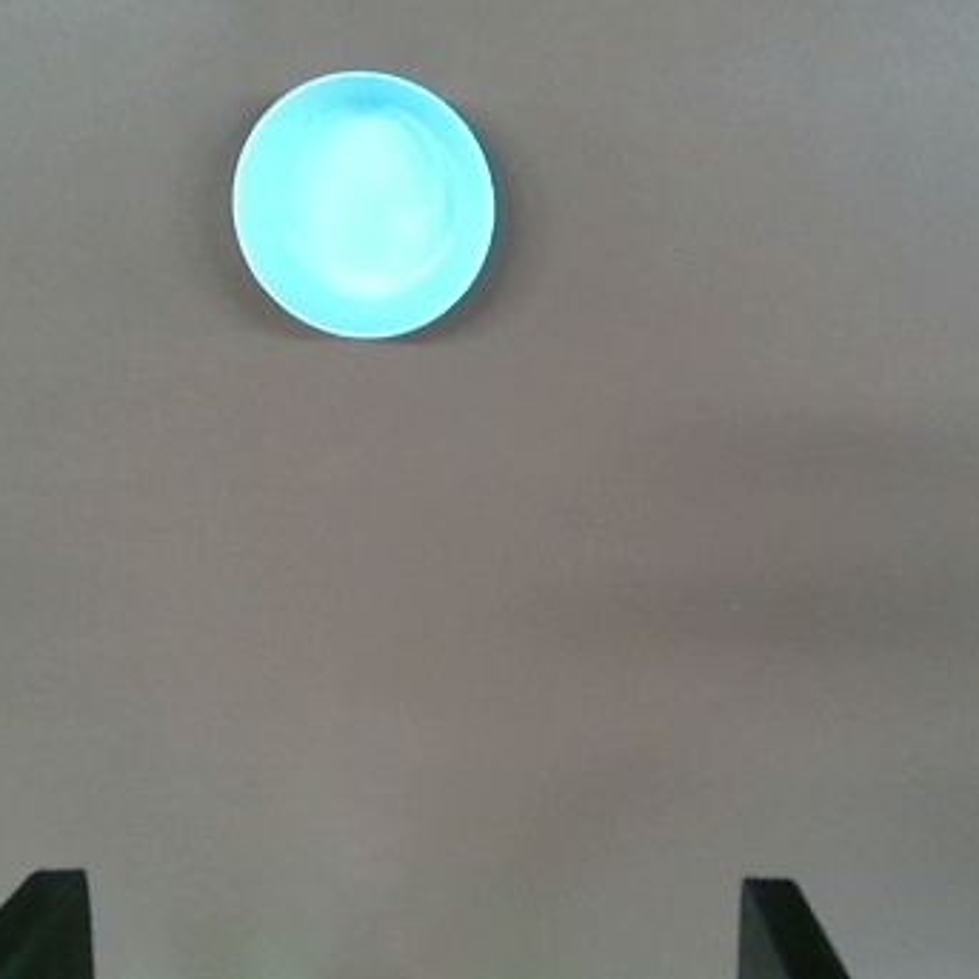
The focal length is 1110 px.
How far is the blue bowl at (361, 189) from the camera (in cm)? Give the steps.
Actual size ≈ 12.1 cm
Edges: (363, 72), (363, 338)
Apparent size = 338 - 72 = 266 px
Distance = focal length × actual size / apparent size = 1110 × 12.1 / 266 = 50.5 cm
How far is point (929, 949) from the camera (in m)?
0.713
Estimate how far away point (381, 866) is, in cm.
66.9
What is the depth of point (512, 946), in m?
0.693
